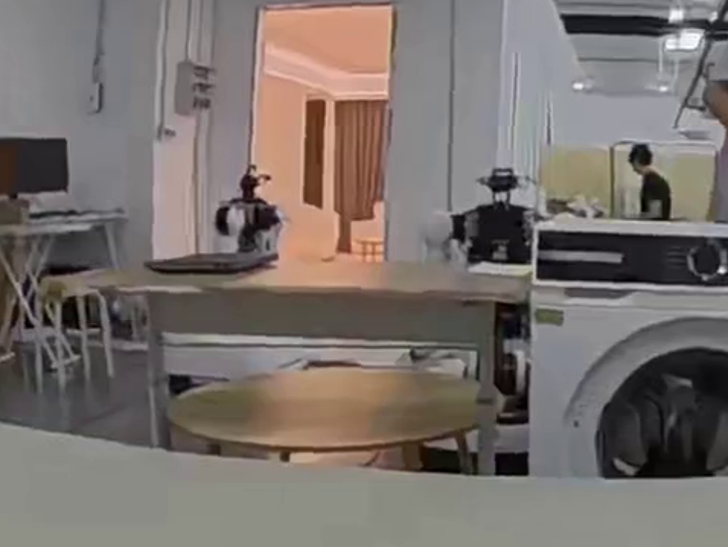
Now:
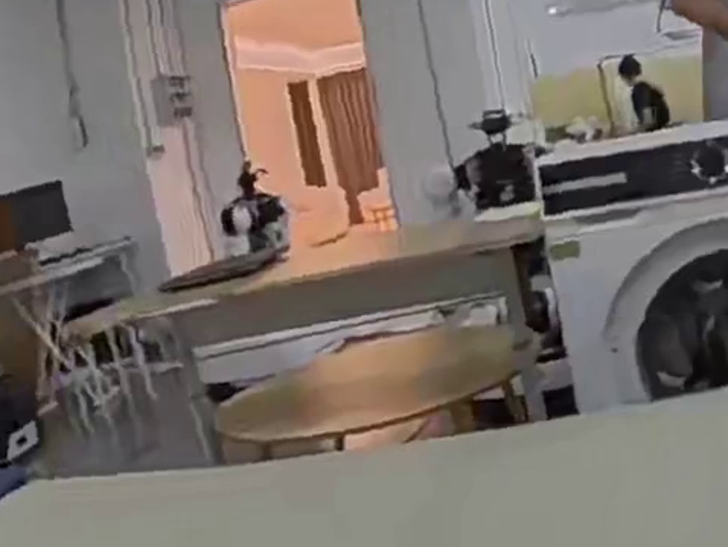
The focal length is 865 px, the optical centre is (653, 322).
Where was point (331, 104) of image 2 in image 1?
[344, 128]
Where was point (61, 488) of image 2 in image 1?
[11, 434]
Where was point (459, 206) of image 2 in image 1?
[451, 253]
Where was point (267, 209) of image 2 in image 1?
[262, 216]
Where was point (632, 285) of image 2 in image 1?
[606, 365]
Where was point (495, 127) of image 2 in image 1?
[501, 185]
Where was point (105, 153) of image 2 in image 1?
[117, 123]
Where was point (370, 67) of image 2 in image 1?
[391, 101]
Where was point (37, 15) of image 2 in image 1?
out of view
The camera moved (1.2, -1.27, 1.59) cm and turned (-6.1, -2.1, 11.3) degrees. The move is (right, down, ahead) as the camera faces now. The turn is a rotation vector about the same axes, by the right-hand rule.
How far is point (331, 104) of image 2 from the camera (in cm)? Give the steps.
In image 1: (344, 128)
Lens distortion: too large to triangulate
Depth ≈ 624.9 cm
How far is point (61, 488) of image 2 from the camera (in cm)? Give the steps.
In image 1: (11, 434)
Lens distortion: too large to triangulate
Depth ≈ 98.5 cm
